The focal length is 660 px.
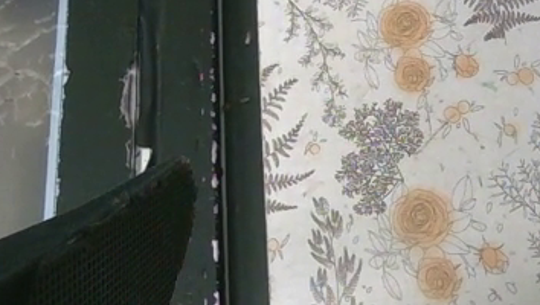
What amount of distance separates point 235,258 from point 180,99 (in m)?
0.129

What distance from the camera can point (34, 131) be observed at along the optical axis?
21.29 inches

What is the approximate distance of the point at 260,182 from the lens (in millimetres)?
488

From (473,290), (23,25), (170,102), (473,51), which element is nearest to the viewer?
(473,290)

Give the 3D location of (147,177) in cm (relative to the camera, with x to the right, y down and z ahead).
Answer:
(-2.3, 0.5, 13.5)

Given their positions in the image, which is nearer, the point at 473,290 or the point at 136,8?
the point at 473,290

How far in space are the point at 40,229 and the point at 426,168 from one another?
1.242ft

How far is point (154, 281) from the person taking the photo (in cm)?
13.3

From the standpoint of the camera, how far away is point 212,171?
0.498m

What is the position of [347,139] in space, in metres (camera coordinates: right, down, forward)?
(0.056, -0.009, 0.479)

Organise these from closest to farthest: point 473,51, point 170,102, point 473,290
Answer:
point 473,290 → point 473,51 → point 170,102

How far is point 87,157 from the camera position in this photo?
0.523 m

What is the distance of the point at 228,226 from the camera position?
486mm

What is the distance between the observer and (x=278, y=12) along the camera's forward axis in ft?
1.703

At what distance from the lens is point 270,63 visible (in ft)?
1.672

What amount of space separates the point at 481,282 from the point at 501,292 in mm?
14

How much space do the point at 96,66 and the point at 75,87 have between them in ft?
0.075

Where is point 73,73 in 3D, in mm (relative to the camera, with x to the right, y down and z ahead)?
(-150, -63, 545)

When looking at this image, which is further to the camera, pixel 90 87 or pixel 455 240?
pixel 90 87

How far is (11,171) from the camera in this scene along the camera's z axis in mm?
537

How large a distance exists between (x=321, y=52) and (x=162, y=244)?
0.380m

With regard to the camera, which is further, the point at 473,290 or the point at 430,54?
the point at 430,54

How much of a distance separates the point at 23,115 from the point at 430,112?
1.027 feet
